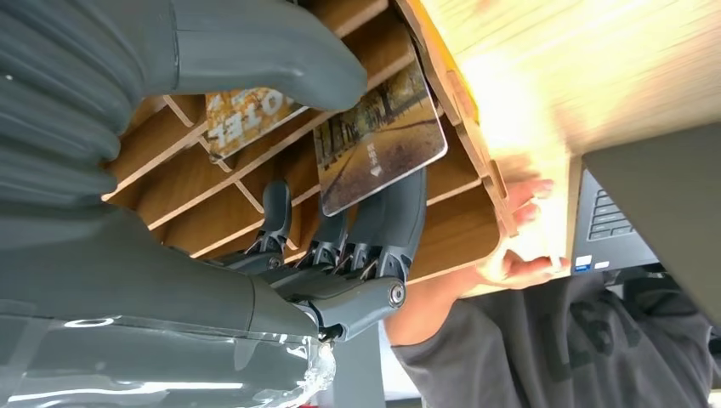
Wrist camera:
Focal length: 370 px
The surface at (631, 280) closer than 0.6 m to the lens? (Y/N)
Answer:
N
